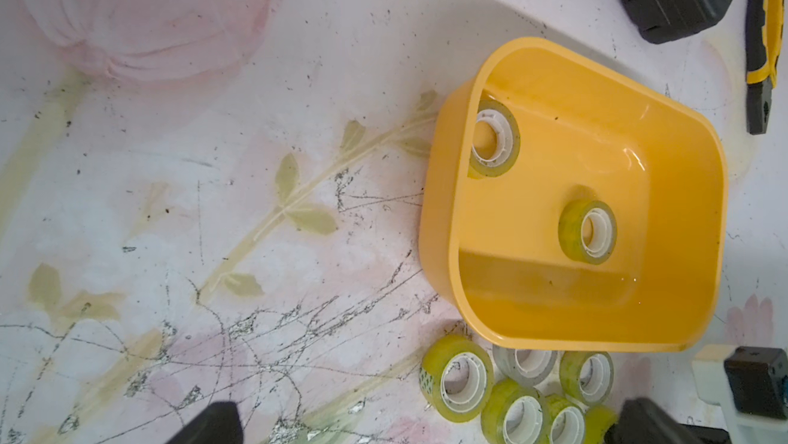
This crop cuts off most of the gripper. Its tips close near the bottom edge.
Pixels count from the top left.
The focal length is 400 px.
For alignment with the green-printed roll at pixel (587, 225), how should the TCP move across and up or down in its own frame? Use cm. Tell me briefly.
Go 12.7 centimetres to the right and 7.9 centimetres down.
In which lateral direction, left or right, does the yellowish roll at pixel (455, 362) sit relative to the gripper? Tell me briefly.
Right, no doubt.
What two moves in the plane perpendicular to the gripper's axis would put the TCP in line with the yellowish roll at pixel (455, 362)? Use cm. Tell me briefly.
It's 1.7 centimetres to the right and 13.0 centimetres down.
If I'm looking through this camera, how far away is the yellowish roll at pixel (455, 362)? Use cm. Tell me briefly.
It's 27.4 centimetres away.
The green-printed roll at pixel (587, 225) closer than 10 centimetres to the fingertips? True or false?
false
